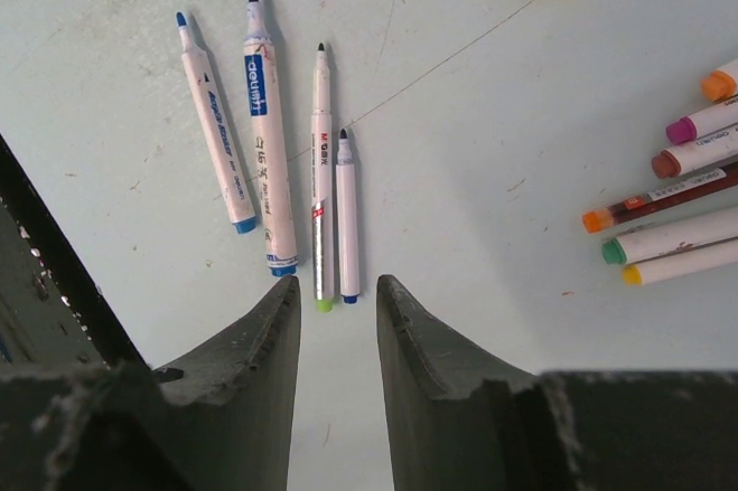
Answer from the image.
<question>The gripper must shift which way to line up with the orange cap located at 719,85, left or right?</question>
<answer>Right</answer>
<question>8cm forward along the gripper axis — would that still leave it short of the white pen located at 197,68?</question>
<answer>Yes</answer>
<question>Tell me how far into the scene the blue cap located at 246,225 sits, measured from the camera. No need to be exact.</question>
<answer>25cm</answer>
<question>How big is the gap between the gripper tips and the yellow cap located at 629,273? No need to be exact.</question>
<answer>15cm</answer>
<question>how far sideways is the blue cap located at 246,225 from the tool tip
No need to be exact.</question>
<answer>5cm to the left</answer>
